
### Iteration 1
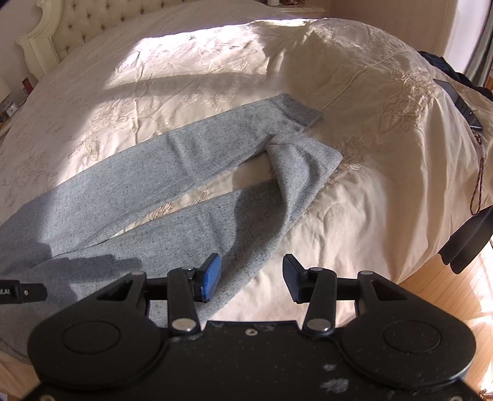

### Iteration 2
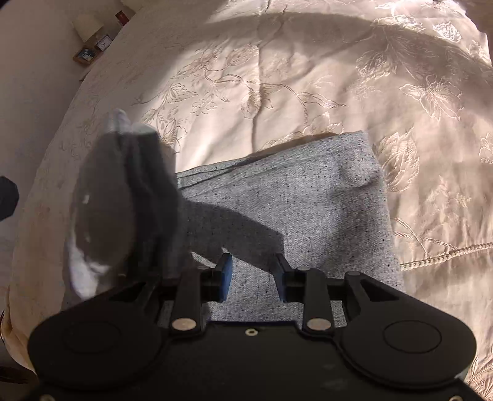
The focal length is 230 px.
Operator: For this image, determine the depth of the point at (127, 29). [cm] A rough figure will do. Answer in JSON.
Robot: {"result_cm": 88}
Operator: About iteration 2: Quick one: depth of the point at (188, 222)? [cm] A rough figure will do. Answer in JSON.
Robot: {"result_cm": 22}
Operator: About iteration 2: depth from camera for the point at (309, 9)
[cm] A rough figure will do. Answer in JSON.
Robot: {"result_cm": 30}
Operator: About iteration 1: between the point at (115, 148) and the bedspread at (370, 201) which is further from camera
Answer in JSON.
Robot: {"result": "point at (115, 148)"}
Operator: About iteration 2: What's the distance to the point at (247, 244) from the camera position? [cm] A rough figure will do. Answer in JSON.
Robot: {"result_cm": 19}
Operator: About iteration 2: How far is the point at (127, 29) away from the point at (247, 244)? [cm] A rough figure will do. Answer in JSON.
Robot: {"result_cm": 143}
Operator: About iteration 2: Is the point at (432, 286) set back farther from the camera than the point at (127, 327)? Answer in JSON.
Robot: {"result": true}
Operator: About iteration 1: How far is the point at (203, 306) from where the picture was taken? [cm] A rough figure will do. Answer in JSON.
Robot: {"result_cm": 27}
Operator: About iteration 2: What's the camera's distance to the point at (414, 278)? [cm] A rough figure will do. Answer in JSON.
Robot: {"result_cm": 14}
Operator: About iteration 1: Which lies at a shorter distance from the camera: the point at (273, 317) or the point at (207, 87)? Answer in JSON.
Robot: {"result": "point at (273, 317)"}
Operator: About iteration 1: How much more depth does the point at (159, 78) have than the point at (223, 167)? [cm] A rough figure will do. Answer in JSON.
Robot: {"result_cm": 22}
